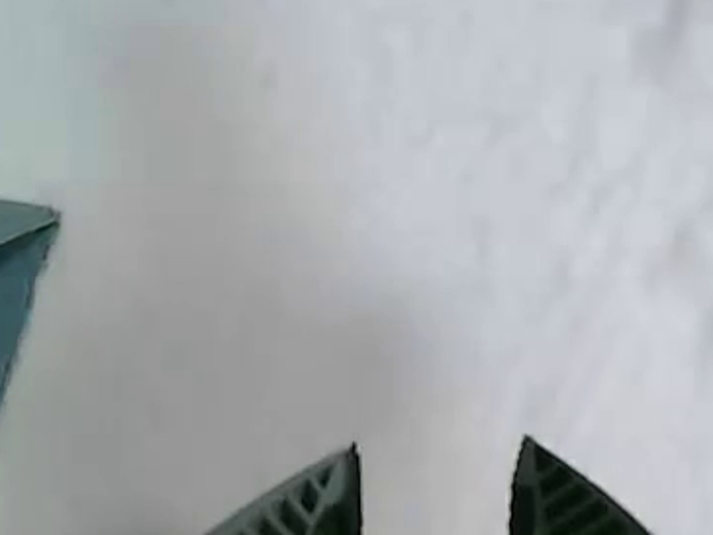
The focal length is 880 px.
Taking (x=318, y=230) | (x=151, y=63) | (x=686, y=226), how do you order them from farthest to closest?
(x=151, y=63), (x=318, y=230), (x=686, y=226)

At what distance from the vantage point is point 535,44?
0.202 metres

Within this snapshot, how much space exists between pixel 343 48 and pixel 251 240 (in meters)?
0.051

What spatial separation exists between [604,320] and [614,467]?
0.030m

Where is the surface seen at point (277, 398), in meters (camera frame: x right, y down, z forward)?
(-0.018, 0.029, 0.196)

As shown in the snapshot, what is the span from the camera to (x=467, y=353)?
0.616ft

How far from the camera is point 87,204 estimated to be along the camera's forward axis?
0.732 ft

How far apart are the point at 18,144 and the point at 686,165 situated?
0.535 ft

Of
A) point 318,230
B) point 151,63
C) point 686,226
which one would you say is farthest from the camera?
point 151,63

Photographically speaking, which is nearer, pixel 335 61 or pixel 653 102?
pixel 653 102

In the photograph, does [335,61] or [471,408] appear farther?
[335,61]

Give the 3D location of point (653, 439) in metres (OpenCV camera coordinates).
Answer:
(0.059, 0.035, 0.173)

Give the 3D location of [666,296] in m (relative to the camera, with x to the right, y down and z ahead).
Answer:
(0.064, 0.006, 0.180)

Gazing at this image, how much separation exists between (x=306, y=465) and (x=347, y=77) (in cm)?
9.1

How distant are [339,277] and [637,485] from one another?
78 mm

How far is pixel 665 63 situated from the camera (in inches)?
7.60

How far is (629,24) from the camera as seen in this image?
198mm

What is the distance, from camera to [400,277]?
196mm

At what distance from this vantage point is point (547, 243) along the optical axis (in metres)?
0.189

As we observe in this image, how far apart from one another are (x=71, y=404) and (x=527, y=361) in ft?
0.348

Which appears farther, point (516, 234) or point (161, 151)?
point (161, 151)

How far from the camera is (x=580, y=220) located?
0.620ft

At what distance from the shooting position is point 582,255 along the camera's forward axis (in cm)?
18.7
